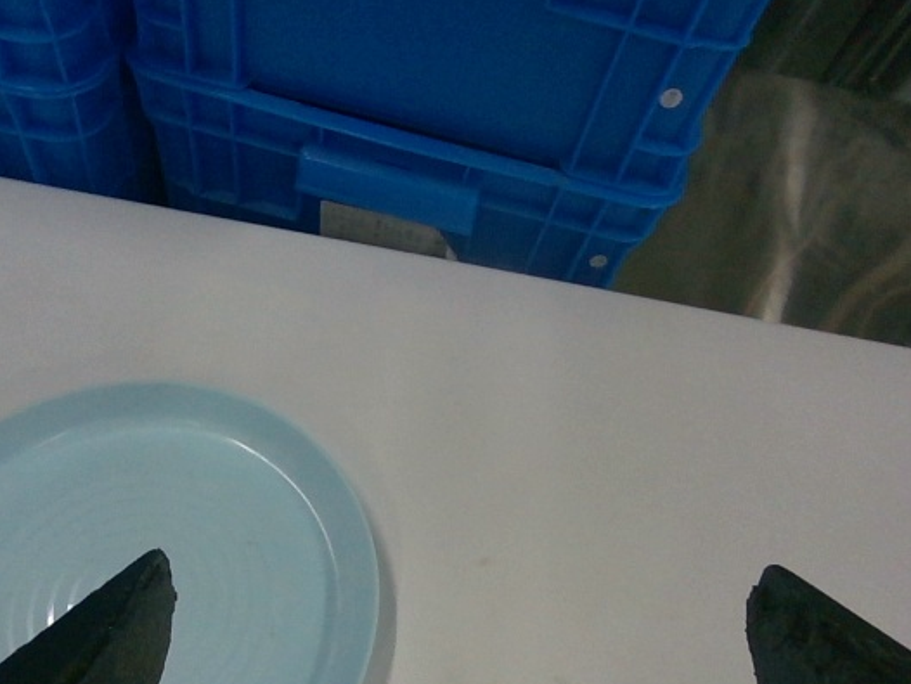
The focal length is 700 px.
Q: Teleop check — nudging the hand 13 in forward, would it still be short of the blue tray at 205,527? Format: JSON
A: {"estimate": false}
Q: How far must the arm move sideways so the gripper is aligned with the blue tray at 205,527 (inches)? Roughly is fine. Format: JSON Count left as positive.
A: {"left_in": 3}
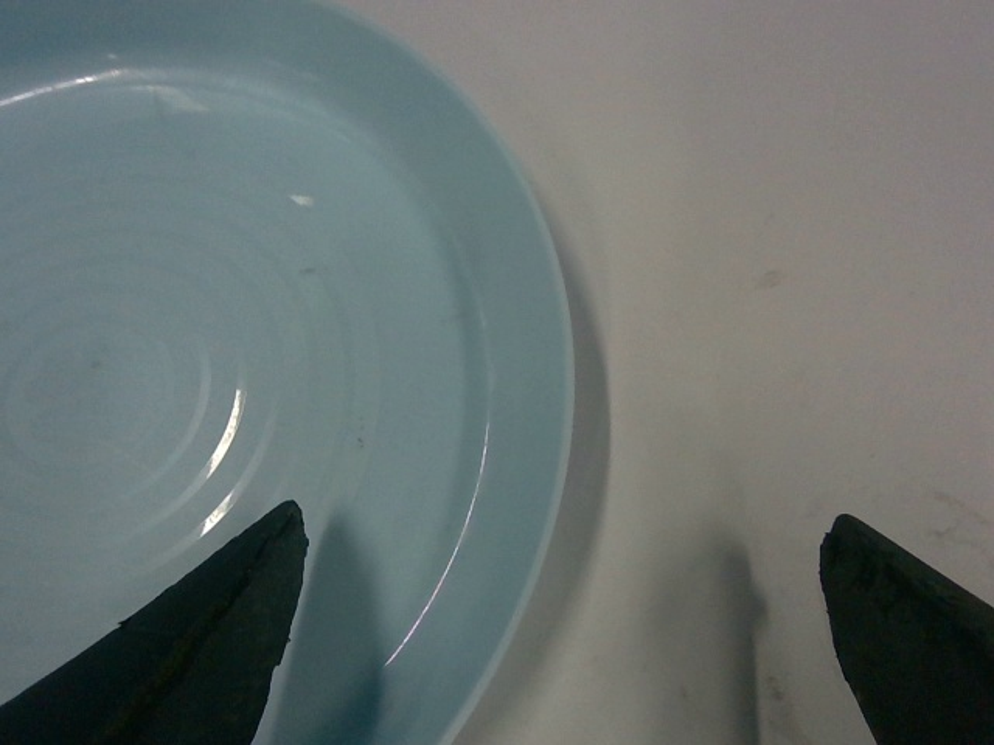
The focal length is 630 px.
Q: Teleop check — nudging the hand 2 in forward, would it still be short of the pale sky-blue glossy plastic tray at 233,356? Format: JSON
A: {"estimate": false}
